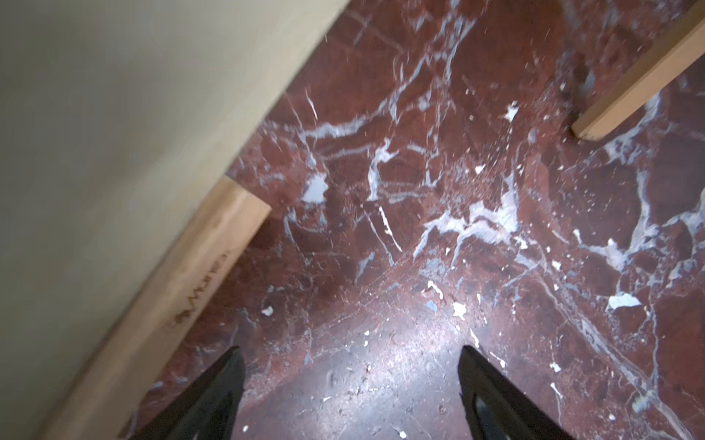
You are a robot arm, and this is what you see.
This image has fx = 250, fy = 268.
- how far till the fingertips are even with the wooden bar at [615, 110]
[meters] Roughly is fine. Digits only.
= 0.12
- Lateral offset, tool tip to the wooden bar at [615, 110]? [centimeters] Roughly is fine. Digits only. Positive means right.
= 18
